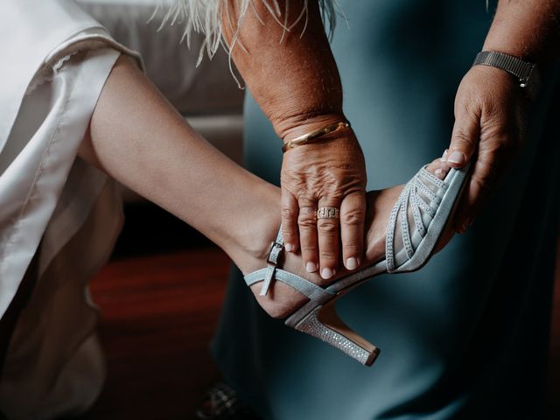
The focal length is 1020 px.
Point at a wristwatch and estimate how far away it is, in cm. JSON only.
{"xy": [514, 69], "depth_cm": 93.1}
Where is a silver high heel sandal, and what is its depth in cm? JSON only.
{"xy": [399, 258], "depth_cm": 92.5}
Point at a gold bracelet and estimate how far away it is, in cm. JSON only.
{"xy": [314, 135], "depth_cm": 93.9}
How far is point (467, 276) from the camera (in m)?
1.048
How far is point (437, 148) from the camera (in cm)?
102.7
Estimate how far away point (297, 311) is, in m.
0.985
